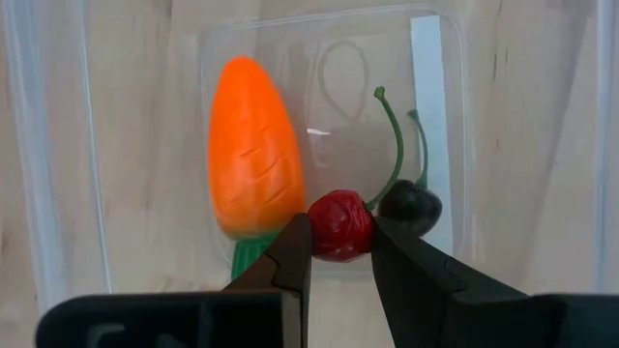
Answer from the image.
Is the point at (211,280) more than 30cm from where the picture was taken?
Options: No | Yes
No
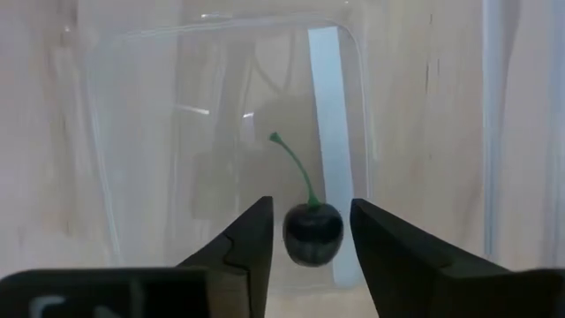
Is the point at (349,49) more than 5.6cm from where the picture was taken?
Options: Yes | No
Yes
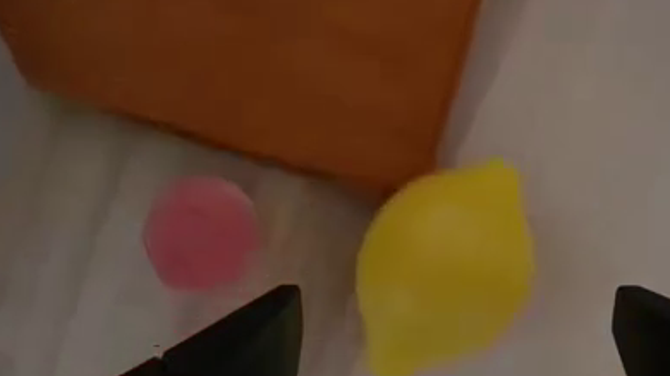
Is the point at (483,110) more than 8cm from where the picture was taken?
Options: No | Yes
Yes
